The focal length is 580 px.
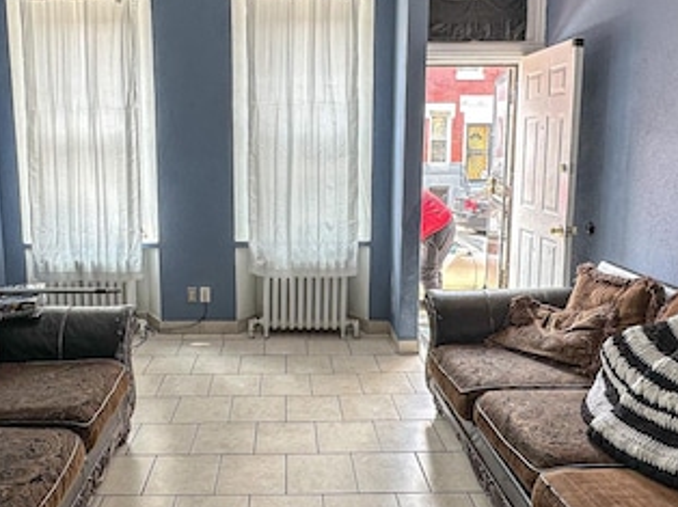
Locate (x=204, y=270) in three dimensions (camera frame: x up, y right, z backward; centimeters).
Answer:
(-11, -100, -413)

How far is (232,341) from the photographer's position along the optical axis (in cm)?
406

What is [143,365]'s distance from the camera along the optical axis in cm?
362

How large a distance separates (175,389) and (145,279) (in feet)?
3.62

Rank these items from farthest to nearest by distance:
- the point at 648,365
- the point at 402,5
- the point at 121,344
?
the point at 402,5 → the point at 121,344 → the point at 648,365

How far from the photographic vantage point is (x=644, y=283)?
2.58 metres

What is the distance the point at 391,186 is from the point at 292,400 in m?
1.60

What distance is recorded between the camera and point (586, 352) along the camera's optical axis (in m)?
2.59

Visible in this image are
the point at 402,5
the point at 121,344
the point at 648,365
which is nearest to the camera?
the point at 648,365

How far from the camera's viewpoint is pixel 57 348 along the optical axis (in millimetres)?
2551

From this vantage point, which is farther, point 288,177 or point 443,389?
point 288,177

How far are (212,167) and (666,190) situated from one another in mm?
2683

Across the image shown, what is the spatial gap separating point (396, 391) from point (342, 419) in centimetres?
47

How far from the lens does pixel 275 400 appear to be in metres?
3.22

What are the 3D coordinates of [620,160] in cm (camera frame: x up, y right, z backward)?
(51, 148, -321)

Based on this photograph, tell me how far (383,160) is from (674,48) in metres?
1.84

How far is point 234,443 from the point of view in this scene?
277 cm

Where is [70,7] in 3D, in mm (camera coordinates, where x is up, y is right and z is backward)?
(1638, -1794, -3578)

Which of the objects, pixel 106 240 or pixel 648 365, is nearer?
pixel 648 365

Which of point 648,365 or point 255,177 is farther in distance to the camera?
point 255,177

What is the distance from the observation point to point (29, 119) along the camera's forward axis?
366cm

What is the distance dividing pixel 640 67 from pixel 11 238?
4.10 metres

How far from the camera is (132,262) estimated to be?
392 cm
